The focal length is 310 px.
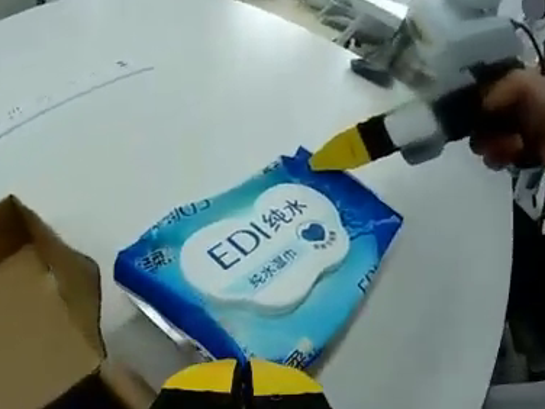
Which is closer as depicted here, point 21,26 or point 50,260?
point 50,260

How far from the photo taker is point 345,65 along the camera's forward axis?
1.826 ft

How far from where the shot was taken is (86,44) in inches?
15.61

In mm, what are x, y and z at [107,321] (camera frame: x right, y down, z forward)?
(-110, 78, 174)

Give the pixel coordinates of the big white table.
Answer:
[173, 87]

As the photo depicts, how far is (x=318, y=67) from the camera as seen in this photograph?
0.51 metres

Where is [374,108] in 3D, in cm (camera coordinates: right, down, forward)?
(16.9, -15.8, 46.6)

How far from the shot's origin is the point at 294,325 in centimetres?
14.2

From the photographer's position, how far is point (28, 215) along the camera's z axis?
141 mm

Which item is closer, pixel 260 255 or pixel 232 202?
pixel 260 255

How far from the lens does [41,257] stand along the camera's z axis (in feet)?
0.49

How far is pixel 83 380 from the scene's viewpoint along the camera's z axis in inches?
3.20

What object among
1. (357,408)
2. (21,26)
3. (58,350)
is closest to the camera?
(58,350)

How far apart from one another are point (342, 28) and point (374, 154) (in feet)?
7.34

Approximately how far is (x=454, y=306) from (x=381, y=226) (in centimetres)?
15.0

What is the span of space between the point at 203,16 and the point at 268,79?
0.30 m

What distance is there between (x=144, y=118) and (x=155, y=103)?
3.2 cm

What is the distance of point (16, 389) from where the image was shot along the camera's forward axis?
0.07m
